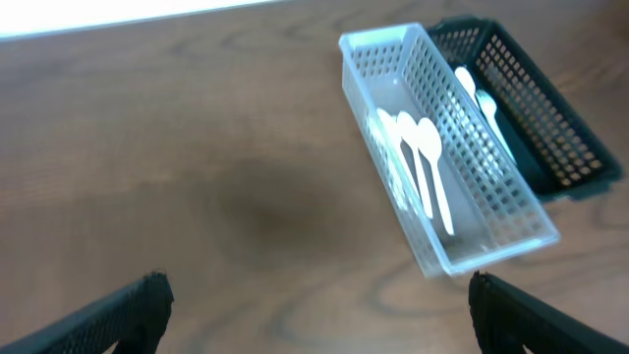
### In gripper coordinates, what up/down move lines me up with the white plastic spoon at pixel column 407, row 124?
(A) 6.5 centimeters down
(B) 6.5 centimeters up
(A)

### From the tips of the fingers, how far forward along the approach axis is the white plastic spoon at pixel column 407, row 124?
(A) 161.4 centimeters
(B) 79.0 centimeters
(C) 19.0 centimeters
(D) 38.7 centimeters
(D)

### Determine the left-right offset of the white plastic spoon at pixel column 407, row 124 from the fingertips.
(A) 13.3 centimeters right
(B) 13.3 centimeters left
(A)

